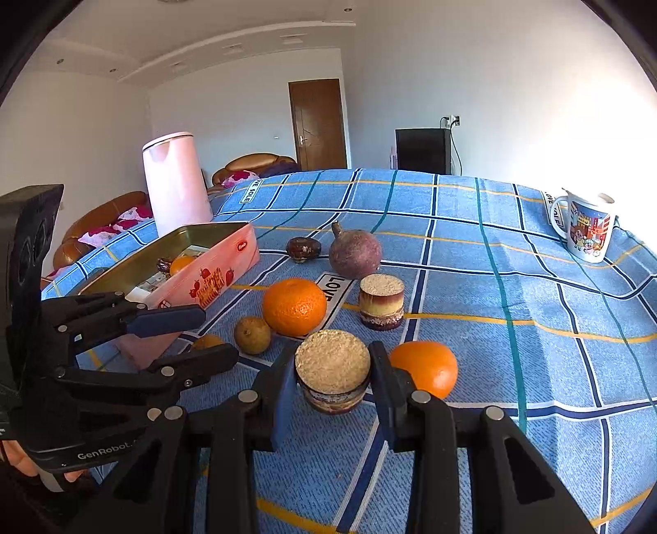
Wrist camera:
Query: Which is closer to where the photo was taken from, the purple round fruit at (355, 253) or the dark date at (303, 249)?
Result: The purple round fruit, it seems.
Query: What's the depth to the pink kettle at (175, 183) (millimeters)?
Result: Roughly 406 mm from the viewpoint.
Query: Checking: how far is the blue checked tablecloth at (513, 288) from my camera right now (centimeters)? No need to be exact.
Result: The camera is 19 cm from the blue checked tablecloth at (513, 288).
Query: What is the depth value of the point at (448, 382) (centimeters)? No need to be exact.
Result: About 11 cm.
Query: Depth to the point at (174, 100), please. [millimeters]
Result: It's 2863 mm away.
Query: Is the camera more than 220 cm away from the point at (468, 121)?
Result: nope
